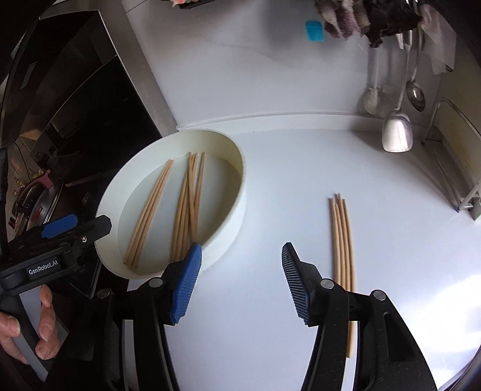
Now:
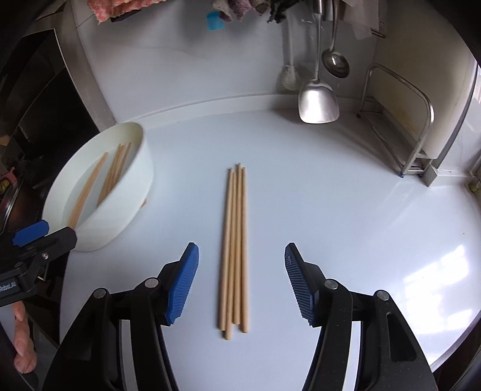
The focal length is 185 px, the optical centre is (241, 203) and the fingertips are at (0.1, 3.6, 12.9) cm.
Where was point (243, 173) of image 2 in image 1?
[344, 205]
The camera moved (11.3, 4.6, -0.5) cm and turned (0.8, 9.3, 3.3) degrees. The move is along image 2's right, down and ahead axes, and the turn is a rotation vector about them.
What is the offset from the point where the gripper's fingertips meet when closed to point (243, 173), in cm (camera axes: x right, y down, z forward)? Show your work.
In image 1: (344, 205)
Lens distortion: too large to triangulate
Depth: about 28.9 cm
Right of the camera: about 0.4 cm
Down from the camera: about -4.9 cm
Offset = (right, down, depth) - fingertips = (0.4, -4.9, 28.9) - (0.1, 3.6, 12.9) = (0.3, -8.5, 16.0) cm
Between the fingers? no
